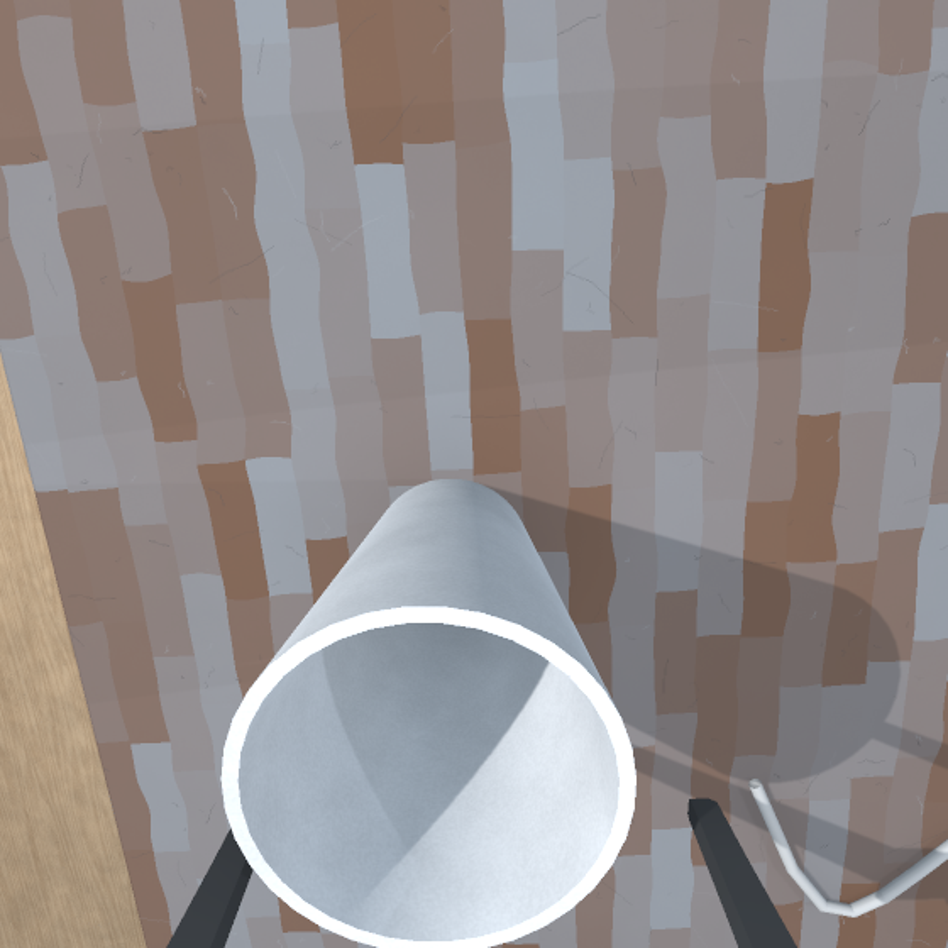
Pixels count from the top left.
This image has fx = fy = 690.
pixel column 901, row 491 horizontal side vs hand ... right
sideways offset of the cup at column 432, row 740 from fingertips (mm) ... left by 12
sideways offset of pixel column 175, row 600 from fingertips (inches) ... left by 4.1
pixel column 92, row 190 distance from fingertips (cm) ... 19.9
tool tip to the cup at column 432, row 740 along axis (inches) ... 0.9
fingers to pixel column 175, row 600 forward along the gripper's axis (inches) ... 3.3
